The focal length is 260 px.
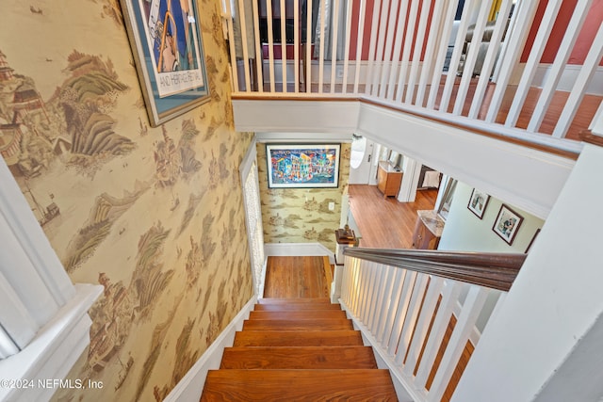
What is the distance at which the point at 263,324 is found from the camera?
2512 mm

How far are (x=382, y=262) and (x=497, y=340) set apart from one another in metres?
0.84

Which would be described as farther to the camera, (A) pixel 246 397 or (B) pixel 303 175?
(B) pixel 303 175

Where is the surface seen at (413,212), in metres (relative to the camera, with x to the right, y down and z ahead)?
(2.63, 0.27, 6.11)

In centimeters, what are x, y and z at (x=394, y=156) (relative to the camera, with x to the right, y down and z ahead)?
(241, -115, 674)

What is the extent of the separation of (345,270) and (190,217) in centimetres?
188

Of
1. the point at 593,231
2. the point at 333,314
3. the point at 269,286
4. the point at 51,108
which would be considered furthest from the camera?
the point at 269,286

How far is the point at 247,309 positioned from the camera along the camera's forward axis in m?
2.68

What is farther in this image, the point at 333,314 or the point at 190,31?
the point at 333,314

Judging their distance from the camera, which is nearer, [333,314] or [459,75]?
[333,314]

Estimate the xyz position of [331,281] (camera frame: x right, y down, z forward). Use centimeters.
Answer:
(50, 135, 434)

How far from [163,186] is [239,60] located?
1.74 m

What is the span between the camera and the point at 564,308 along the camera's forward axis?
426mm

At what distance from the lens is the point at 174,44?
1058 mm

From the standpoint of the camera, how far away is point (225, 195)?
1934 mm

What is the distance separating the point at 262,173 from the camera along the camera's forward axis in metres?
4.18

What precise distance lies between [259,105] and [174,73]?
1.10 meters

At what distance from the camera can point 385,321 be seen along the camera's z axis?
4.82 feet

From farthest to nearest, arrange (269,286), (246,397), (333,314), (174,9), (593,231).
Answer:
(269,286), (333,314), (246,397), (174,9), (593,231)

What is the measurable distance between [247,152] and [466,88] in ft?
7.04

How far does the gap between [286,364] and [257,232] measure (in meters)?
2.38

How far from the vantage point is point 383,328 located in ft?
4.98

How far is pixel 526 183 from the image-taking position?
104 cm
